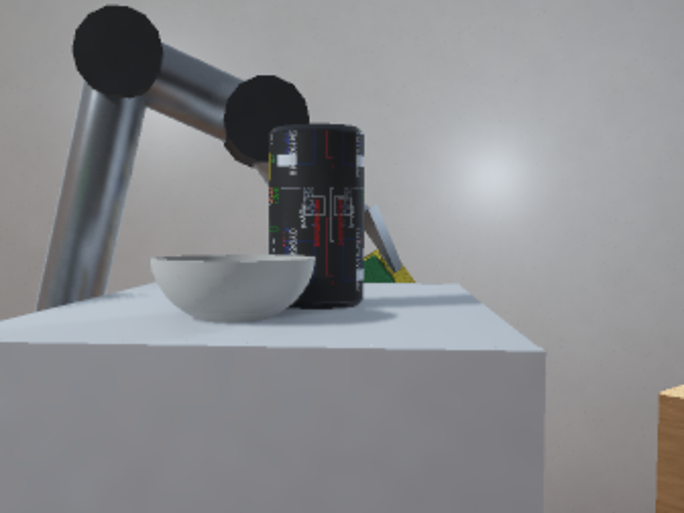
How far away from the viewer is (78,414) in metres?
0.361

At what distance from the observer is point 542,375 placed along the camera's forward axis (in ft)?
1.146

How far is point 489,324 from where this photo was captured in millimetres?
445

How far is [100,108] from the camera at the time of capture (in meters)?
0.800

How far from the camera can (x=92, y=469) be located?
0.362 metres

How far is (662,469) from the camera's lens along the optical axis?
1805mm
